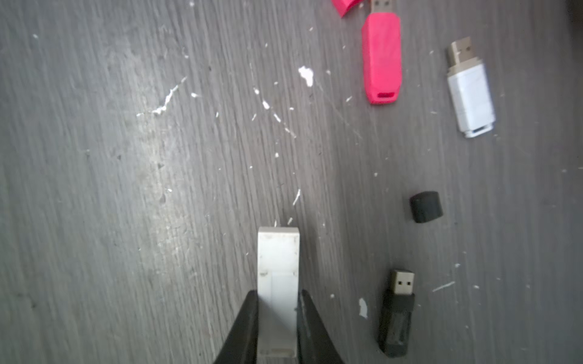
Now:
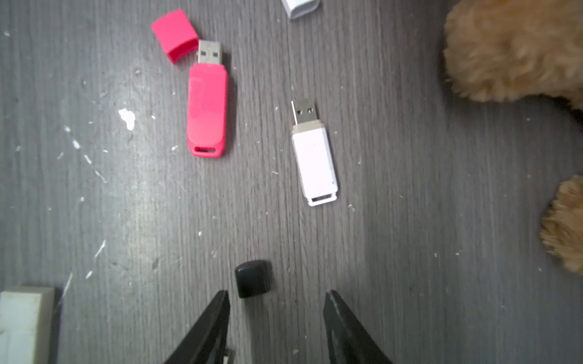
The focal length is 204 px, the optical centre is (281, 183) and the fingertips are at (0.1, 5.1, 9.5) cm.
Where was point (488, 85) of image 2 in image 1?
out of view
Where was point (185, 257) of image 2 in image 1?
[365, 197]
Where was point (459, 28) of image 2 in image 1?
out of view
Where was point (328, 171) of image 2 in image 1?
[486, 103]
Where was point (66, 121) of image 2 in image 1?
[255, 83]
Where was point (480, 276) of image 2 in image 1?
out of view
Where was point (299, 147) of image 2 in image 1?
[462, 84]
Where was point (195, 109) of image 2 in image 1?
[376, 57]
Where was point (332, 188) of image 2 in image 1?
[489, 119]
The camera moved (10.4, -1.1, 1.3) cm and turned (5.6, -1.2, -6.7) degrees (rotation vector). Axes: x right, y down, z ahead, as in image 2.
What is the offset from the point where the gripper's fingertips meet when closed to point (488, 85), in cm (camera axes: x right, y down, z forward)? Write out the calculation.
In image 1: out of view, so can't triangulate
Depth by eye: about 9.2 cm
Right of the camera: about 9.4 cm
Down from the camera: about -4.1 cm
Offset = (right, down, depth) - fingertips = (9.4, -4.1, 9.2) - (0.1, 5.1, 9.5) = (9.3, -9.2, -0.3) cm
Between the fingers? no
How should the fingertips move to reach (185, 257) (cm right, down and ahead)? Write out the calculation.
In image 1: (365, 197)
Lens distortion: small
Corrected for the turn = (365, 197) rotated by (-5.6, 1.2, 6.7) degrees = (368, 228)
Parallax in x = 368 - 185 = 183 px
Pixels from centre = 368 - 281 = 87 px
Depth = (focal length * move right - pixels from centre * move ahead) / parallax = (204 * 10.4 - 87 * 1.3) / 183 = (2121.6 - 113.1) / 183 = 2008.5 / 183 = 11.0 cm
Right of the camera: about -5.2 cm
Down from the camera: about 3.7 cm
Offset = (right, down, depth) - fingertips = (-5.2, 3.7, 11.0) - (0.1, 5.1, 9.5) = (-5.3, -1.4, 1.5) cm
Between the fingers? no
